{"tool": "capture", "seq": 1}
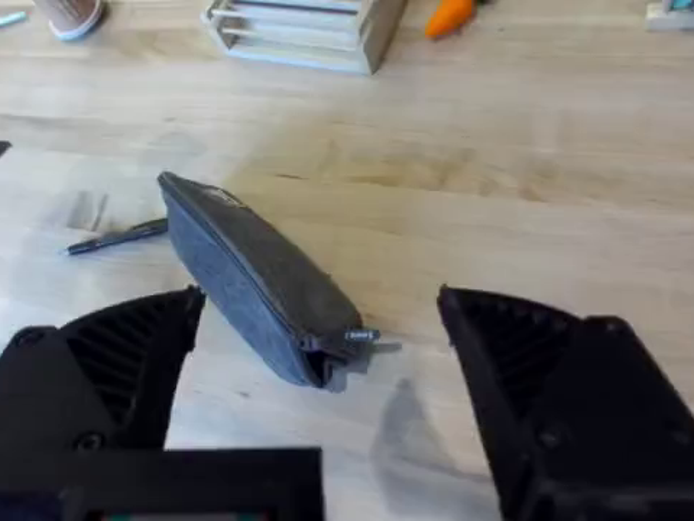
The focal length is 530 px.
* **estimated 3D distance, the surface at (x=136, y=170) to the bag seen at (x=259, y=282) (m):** 0.28
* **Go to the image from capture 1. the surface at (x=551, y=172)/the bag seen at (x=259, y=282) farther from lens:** surface at (x=551, y=172)
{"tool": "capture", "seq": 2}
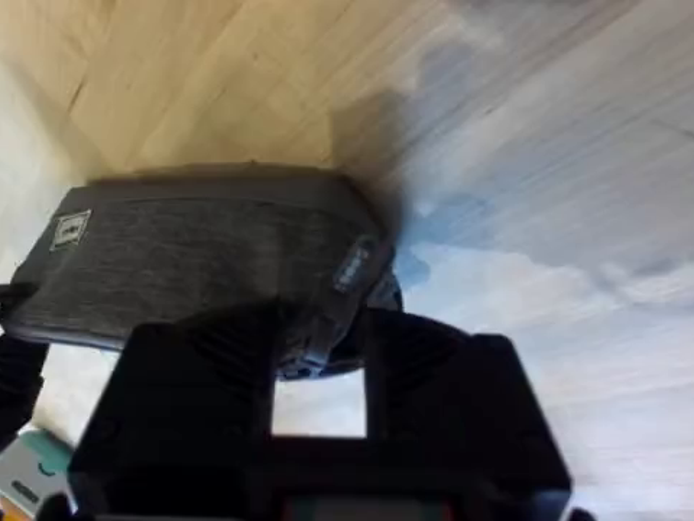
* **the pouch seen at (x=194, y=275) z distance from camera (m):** 0.23
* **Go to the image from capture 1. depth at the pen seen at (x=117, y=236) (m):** 0.55
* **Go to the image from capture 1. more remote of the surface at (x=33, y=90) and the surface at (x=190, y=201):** surface at (x=33, y=90)
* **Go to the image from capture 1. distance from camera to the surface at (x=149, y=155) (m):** 0.58
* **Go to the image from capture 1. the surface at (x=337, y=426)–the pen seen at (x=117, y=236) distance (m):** 0.31
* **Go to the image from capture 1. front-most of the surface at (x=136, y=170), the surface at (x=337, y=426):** surface at (x=337, y=426)
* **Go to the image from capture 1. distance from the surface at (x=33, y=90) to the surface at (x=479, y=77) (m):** 0.57
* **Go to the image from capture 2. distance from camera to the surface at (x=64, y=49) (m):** 0.27
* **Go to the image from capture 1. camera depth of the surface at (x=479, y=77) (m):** 0.51
